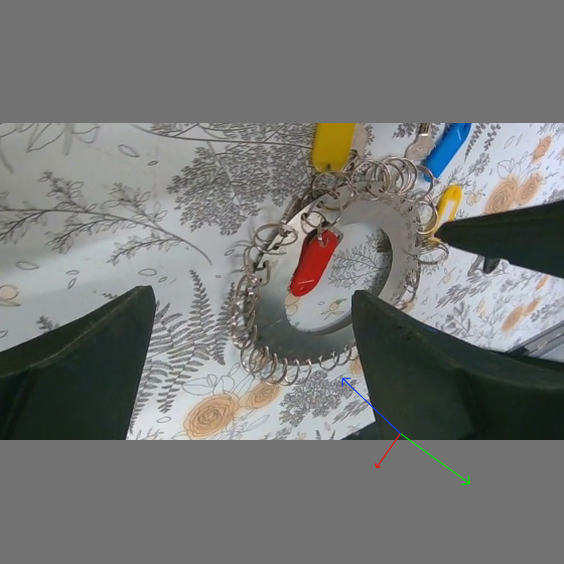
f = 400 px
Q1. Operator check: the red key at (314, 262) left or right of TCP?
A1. Right.

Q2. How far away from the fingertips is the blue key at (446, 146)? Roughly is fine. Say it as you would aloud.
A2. Eighteen centimetres.

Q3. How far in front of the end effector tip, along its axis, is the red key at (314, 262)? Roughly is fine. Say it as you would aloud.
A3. Six centimetres.

